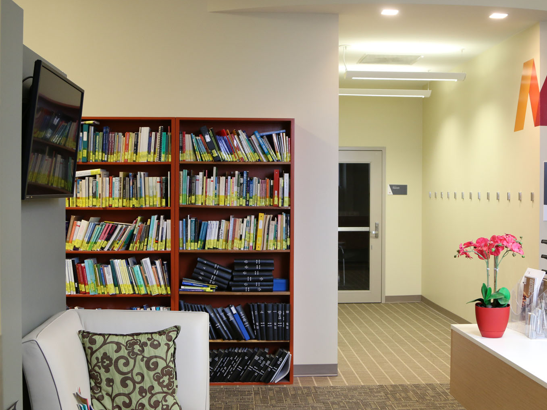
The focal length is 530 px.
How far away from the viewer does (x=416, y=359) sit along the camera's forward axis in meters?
5.35

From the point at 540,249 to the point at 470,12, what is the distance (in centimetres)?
226

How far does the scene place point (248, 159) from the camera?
4.58m

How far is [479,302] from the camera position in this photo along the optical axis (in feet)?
9.89

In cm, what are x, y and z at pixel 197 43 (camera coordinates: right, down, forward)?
(-68, -146, 481)

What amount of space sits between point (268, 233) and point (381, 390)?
5.39 ft

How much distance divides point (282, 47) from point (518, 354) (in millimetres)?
3310

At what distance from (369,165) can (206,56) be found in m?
4.24

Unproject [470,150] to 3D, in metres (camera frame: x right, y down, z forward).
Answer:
(2.44, -0.68, 6.43)

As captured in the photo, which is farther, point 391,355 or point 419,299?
point 419,299

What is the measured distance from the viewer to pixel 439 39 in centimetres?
568

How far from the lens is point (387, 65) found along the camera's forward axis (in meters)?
6.85

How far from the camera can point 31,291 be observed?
2.65 metres

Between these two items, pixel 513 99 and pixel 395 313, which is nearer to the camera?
pixel 513 99

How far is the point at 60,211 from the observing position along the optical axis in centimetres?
304

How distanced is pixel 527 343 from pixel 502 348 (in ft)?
0.71

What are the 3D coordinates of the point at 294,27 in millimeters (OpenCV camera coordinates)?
(197, -1623, 4823)

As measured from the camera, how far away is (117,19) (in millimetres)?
4810

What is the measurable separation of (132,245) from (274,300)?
4.40ft

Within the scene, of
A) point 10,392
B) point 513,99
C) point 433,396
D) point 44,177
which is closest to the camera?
point 10,392

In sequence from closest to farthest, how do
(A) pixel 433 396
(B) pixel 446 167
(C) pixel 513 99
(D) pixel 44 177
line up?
1. (D) pixel 44 177
2. (A) pixel 433 396
3. (C) pixel 513 99
4. (B) pixel 446 167

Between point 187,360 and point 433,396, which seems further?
point 433,396

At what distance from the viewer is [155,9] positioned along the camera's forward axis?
480cm
